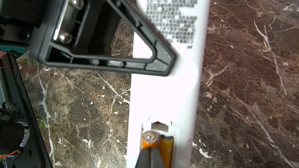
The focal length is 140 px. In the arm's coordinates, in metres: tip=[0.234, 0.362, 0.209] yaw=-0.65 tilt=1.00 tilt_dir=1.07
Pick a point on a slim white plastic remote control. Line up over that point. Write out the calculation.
Slim white plastic remote control: pixel (168, 78)
Where the gripper would land: (170, 159)
Offset right in the picture ≈ 0.020 m
Offset up in the picture ≈ 0.042 m
Picture right, in the arm's axes = (cos(yaw), sin(yaw)) = (cos(-0.65), sin(-0.65)) = (0.796, -0.605)
Picture up, in the arm's axes = (-sin(yaw), cos(yaw)) = (0.605, 0.796)
Move = offset right × picture right + offset up × picture up = 0.020 × (0.796, -0.605) + 0.042 × (0.605, 0.796) = (0.041, 0.021) m
Goal = tip + move = (0.234, 0.362) + (0.041, 0.021) = (0.275, 0.383) m
Length of the move = √(0.041² + 0.021²) = 0.046 m
Already lined up (within 0.02 m)? 0.046 ≥ 0.02, so no
